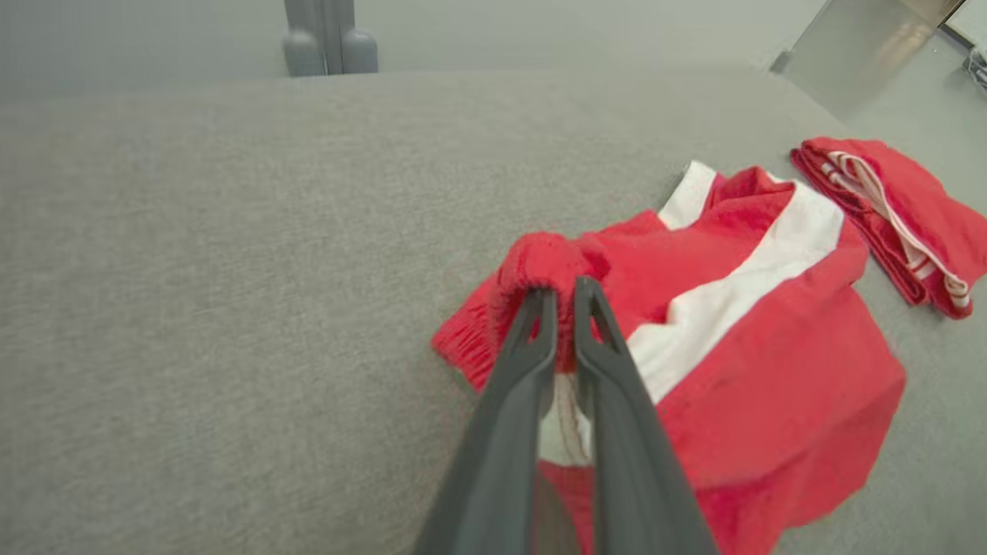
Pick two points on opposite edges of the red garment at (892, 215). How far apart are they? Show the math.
Real size: about 18.7 cm
Endpoints: (803, 143), (974, 282)
Size in the image = sqrt((974 - 803)^2 + (282 - 143)^2) = 220 px
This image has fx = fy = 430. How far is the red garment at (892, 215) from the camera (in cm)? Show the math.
Depth = focal length * real size / size in the image = 430 * 18.7 / 220 = 36.5 cm
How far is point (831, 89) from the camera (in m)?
1.791
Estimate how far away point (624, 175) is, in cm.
30.1
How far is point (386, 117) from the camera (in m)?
0.273
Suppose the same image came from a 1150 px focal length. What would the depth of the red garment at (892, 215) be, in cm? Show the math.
Depth = focal length * real size / size in the image = 1150 * 18.7 / 220 = 97.8 cm
